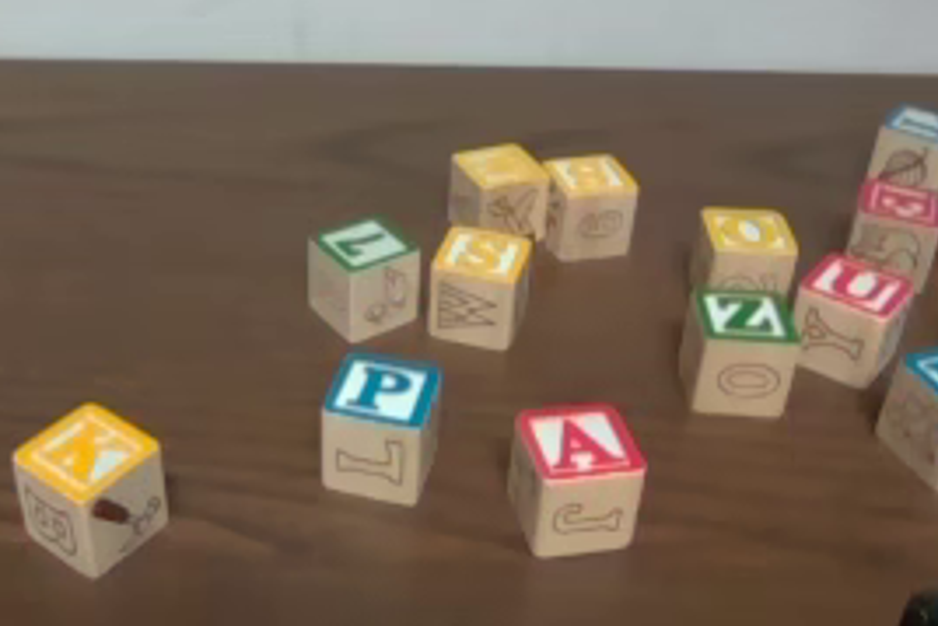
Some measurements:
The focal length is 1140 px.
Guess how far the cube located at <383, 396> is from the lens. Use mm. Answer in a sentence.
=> In this image, the depth of the cube located at <383, 396> is roughly 333 millimetres.
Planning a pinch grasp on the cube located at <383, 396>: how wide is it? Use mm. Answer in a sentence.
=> The span of the cube located at <383, 396> from edge to edge is 32 millimetres.
